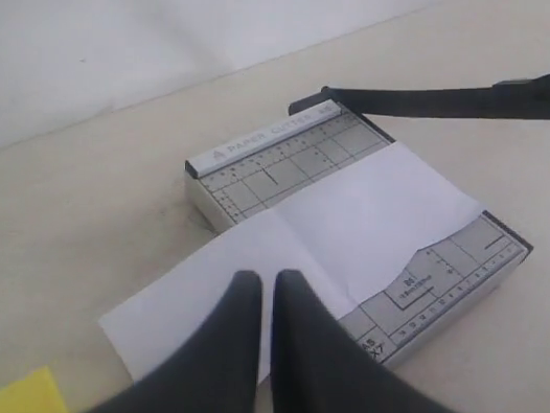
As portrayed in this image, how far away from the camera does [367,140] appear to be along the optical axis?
470mm

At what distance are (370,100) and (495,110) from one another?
5.03 inches

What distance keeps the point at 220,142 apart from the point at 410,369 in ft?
0.90

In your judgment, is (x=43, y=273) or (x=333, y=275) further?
(x=43, y=273)

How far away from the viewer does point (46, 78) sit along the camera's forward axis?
0.46m

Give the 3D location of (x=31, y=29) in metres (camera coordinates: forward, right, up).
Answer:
(0.417, -0.203, 0.147)

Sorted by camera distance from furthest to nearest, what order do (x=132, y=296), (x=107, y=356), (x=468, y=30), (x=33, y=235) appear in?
(x=468, y=30) > (x=33, y=235) > (x=132, y=296) > (x=107, y=356)

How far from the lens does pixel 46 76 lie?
1.494 ft

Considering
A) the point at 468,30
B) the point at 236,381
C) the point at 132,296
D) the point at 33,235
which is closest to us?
the point at 236,381

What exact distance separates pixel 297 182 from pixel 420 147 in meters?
0.17

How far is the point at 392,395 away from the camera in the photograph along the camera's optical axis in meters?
0.07

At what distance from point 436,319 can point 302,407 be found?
0.31 m

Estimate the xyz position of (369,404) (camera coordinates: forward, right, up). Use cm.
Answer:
(6.4, 1.2, -2.5)

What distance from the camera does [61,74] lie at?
0.46 m

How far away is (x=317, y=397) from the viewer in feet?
0.21

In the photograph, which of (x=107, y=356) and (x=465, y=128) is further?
(x=465, y=128)

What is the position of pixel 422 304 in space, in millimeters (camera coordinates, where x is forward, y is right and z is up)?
(356, 103, -68)

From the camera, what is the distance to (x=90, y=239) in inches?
16.36

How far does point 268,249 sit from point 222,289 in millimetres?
47

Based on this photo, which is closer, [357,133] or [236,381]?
[236,381]

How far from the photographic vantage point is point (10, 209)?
43.0cm

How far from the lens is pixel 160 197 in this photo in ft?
1.48

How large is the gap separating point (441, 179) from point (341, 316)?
0.17m
